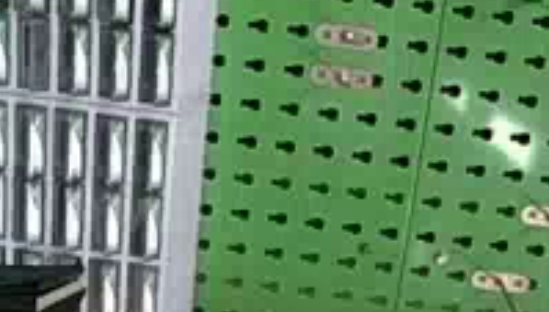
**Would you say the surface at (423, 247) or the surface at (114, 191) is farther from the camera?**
The surface at (423, 247).

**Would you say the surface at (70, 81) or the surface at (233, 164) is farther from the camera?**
The surface at (233, 164).

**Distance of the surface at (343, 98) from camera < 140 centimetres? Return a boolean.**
True

